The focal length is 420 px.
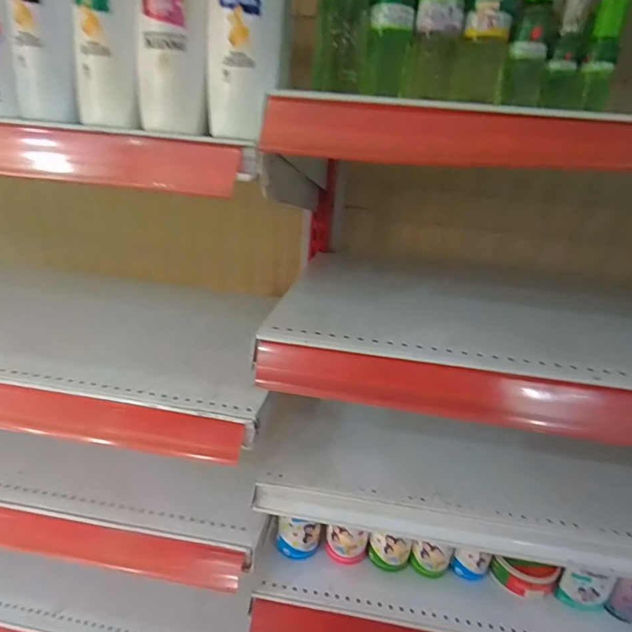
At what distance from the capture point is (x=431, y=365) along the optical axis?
33.7cm

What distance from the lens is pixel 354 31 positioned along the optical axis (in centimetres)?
29.9

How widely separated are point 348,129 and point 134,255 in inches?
24.65

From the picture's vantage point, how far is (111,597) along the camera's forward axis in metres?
0.619

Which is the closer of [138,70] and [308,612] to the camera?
[138,70]

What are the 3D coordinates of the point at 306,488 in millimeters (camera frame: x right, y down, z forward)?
(-9, 182, 431)

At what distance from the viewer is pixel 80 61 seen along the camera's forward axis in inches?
13.31

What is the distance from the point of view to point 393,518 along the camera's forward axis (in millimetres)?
419

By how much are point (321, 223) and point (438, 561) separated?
48.7 centimetres

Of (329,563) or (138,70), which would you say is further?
(329,563)

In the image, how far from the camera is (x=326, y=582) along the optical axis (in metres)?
0.487

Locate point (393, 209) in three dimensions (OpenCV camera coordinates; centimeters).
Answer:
(12.2, -16.5, 66.6)

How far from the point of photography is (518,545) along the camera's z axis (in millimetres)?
399

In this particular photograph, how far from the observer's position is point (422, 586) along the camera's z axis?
488 millimetres

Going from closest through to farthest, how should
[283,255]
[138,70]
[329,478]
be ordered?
1. [138,70]
2. [329,478]
3. [283,255]

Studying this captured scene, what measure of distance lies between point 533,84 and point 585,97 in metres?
0.036

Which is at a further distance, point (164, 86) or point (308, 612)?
point (308, 612)

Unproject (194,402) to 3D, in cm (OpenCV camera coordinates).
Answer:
(-11.9, 8.6, 41.0)

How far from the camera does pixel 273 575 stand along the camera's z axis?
490mm

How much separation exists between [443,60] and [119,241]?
26.12 inches

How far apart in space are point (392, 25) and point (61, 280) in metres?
0.612

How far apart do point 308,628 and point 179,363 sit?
1.107 ft

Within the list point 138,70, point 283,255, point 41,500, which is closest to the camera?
point 138,70
